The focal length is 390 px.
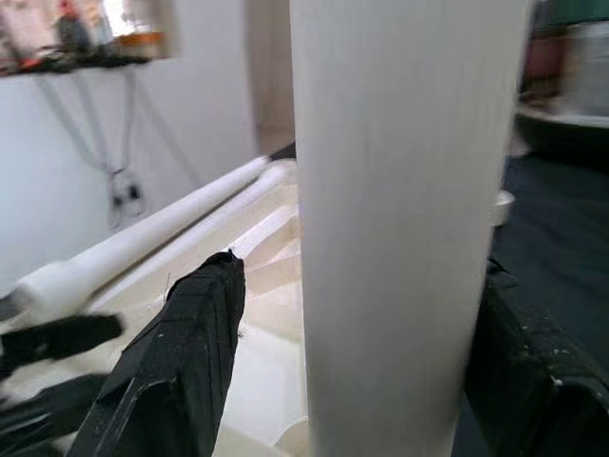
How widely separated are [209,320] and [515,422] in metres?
0.057

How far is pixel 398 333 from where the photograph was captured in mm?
69

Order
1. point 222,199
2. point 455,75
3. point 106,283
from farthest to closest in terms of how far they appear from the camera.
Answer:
point 222,199 > point 106,283 > point 455,75

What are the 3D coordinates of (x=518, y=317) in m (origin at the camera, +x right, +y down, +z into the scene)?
(0.038, 0.017, 0.069)

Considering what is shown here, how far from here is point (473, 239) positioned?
0.211ft

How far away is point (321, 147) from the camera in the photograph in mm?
64

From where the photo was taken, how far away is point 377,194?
61mm

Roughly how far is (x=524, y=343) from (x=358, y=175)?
40 mm

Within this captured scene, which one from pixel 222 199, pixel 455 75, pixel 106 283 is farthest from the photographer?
pixel 222 199

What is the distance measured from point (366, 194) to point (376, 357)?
31mm

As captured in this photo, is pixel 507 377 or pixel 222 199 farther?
pixel 222 199

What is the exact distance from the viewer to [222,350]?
0.269ft

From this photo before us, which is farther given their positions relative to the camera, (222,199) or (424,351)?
(222,199)

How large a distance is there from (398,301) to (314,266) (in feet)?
0.054

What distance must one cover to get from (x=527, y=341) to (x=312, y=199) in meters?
0.043

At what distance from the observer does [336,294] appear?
0.231 ft

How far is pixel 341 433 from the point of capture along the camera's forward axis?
0.270ft

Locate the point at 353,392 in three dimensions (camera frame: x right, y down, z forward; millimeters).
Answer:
(10, 33, 76)

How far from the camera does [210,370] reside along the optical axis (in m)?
0.074

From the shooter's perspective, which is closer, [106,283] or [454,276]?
[454,276]

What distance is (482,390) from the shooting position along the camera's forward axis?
0.075 m

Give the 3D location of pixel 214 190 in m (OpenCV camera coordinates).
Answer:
(-0.121, -0.045, 0.515)
